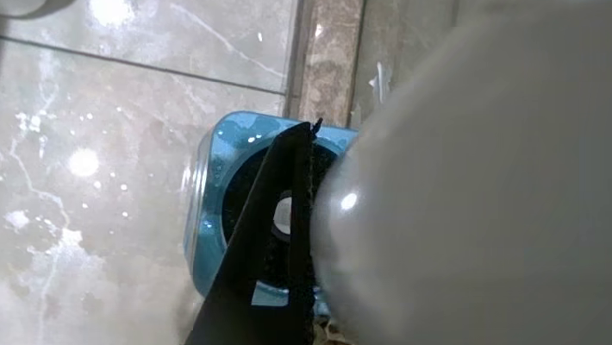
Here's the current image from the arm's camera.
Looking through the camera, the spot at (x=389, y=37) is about 44.6 cm away.
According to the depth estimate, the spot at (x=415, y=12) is 46.7 cm from the camera.
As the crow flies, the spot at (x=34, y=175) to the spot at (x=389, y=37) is 29.8 cm.
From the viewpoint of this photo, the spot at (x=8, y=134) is 41.7 cm away.
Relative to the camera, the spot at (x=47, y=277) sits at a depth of 42.3 cm.
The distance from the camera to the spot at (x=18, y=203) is 41.9 cm.
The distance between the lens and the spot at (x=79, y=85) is 43.2 cm.
